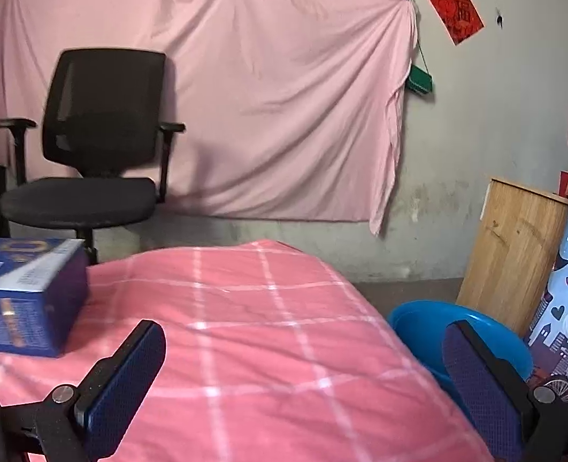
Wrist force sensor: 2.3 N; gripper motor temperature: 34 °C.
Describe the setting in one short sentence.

It is an indoor room with a plain, worn wall partly covered by a hanging sheet.

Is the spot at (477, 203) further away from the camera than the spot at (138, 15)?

Yes.

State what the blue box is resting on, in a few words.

The pink checked cloth

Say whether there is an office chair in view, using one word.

Yes

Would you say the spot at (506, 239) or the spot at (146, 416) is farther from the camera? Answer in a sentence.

In this photo, of the spot at (506, 239) and the spot at (146, 416), the more distant one is the spot at (506, 239).

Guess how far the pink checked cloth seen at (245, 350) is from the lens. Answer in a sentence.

The z-distance from the camera to the pink checked cloth seen at (245, 350) is 32.0cm.

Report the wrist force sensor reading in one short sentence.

The wrist force sensor reads 2.3 N.

